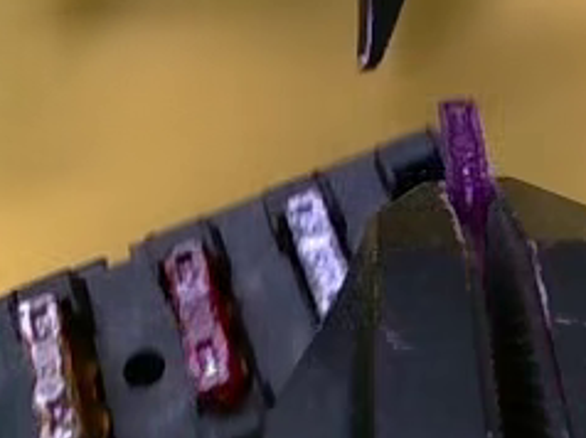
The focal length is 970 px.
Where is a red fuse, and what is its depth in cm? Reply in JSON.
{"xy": [220, 377], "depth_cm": 11.0}
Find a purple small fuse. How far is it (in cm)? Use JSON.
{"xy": [471, 188], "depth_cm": 10.0}
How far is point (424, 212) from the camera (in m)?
0.087
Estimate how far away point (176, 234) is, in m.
0.124
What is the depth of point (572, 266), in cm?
7.5
